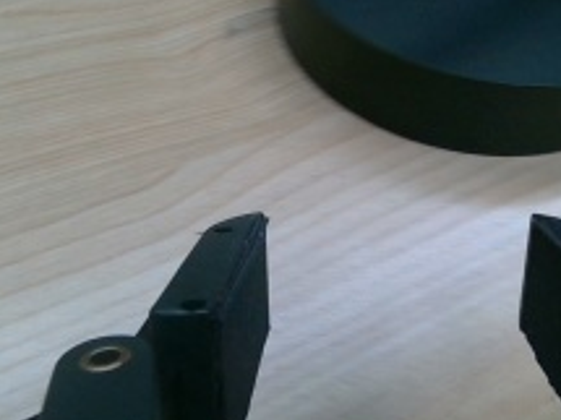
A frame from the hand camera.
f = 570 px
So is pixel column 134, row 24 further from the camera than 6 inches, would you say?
Yes.
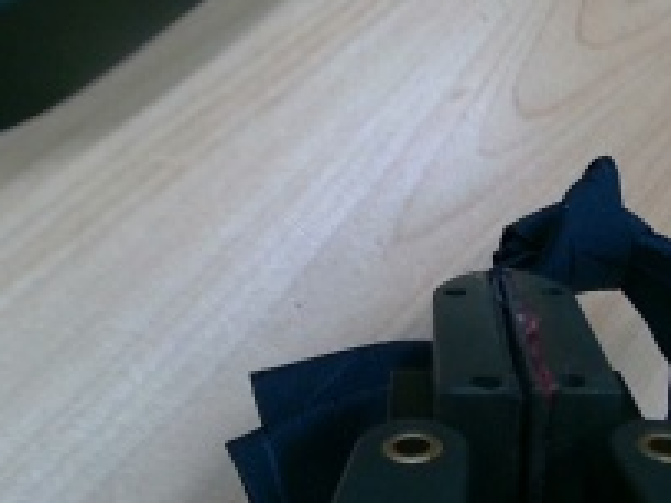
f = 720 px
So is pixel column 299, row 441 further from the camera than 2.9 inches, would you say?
Yes.
